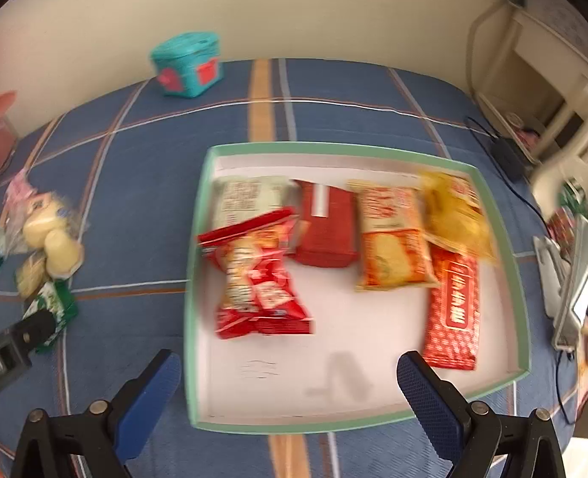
- Can you tell how far the point at [321, 270] is from the camera?
- 20.2 cm
- If I'm looking through this camera, how far away is the point at [121, 283]?
- 18.9 cm
- Estimate the camera's range to the point at [149, 239].
- 20.9 cm
- Which is the closer of the two, the point at [447, 217] or the point at [163, 84]?
- the point at [447, 217]
